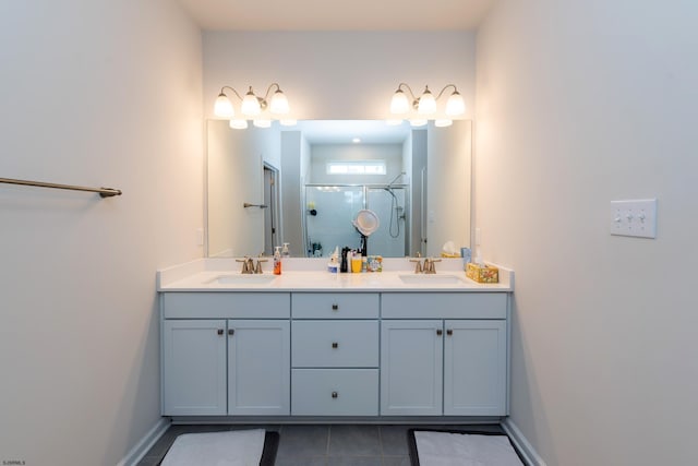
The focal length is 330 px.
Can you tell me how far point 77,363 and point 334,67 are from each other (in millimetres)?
2199

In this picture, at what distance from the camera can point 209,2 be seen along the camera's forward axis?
6.63 feet

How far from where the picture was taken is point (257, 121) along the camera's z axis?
2379 mm

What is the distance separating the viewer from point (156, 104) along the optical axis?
180 cm

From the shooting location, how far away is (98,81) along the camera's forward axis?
138 centimetres

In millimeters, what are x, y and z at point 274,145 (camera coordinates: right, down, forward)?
(-543, -634, 2412)

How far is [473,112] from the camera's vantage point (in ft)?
7.75

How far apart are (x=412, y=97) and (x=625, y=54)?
1.42 m

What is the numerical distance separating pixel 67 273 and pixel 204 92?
1591 millimetres

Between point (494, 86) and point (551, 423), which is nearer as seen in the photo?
point (551, 423)

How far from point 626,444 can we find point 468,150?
1.82m

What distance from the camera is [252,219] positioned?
7.97 feet

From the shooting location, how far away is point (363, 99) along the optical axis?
7.74 feet

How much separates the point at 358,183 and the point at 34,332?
6.11 feet

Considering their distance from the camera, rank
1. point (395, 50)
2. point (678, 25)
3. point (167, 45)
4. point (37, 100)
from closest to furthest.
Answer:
point (678, 25)
point (37, 100)
point (167, 45)
point (395, 50)

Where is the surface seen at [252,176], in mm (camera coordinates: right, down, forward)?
(-711, -418, 2443)

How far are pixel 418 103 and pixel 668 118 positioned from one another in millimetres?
1578

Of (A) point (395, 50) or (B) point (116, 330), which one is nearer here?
(B) point (116, 330)

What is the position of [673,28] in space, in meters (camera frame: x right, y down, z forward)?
(0.89, -0.56, 0.91)

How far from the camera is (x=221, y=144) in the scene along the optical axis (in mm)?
2398

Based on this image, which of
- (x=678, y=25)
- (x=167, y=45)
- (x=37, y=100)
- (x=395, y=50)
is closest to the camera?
(x=678, y=25)

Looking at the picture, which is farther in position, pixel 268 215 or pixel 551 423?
pixel 268 215

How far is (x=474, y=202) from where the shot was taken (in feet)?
7.78
